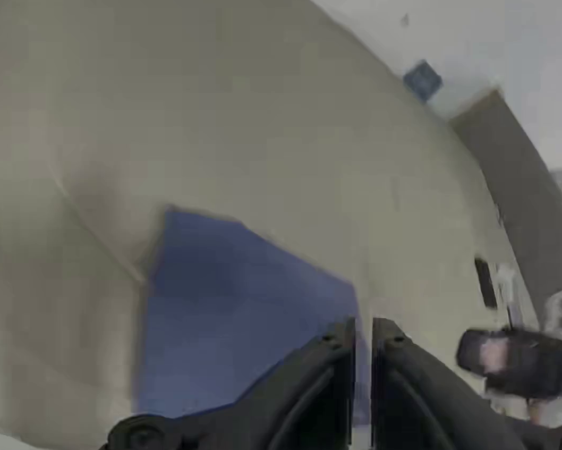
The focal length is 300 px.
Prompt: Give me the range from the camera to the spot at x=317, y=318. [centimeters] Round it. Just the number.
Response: 32

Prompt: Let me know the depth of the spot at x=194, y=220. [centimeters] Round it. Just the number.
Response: 29

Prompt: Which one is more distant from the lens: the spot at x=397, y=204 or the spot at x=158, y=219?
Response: spot at x=397, y=204

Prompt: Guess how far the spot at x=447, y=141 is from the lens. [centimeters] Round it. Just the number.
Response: 106

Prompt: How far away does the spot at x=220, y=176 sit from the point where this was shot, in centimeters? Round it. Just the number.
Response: 33

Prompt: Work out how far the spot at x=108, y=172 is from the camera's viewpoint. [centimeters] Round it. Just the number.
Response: 26

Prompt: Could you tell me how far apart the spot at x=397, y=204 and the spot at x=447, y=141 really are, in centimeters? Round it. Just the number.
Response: 73

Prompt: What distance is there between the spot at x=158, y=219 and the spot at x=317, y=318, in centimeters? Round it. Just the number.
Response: 19

